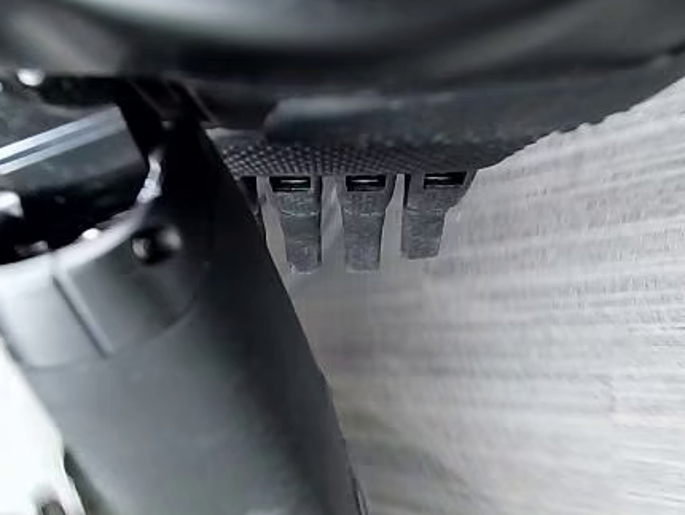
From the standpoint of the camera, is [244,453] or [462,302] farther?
[462,302]

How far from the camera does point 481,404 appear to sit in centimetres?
66.8

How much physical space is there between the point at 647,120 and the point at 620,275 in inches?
7.30

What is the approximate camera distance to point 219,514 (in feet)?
0.210

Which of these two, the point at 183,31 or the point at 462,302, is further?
the point at 462,302

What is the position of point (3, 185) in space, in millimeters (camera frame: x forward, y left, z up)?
(56, 40, 8)

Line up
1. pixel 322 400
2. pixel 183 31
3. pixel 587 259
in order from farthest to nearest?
pixel 587 259 → pixel 322 400 → pixel 183 31

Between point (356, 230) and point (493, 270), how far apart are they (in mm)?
574

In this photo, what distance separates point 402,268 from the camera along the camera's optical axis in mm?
776

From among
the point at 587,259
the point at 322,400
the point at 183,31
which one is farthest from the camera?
the point at 587,259

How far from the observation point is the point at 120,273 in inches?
1.94

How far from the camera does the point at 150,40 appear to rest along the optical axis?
0.156 feet

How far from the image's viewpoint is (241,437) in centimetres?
6.2

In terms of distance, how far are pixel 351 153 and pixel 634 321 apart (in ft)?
1.995

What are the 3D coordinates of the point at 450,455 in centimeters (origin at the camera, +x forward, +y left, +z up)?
(68.5, -15.8, -29.1)

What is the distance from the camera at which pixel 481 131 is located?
0.065 metres

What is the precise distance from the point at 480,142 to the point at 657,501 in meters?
0.638

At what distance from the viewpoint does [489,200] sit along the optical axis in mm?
702

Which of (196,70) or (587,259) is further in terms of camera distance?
(587,259)

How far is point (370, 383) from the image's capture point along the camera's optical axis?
78.3 centimetres

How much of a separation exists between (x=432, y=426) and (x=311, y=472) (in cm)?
68.7

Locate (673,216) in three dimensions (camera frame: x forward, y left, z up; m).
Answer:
(0.570, -0.379, 0.046)

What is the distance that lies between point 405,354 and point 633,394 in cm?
30.7
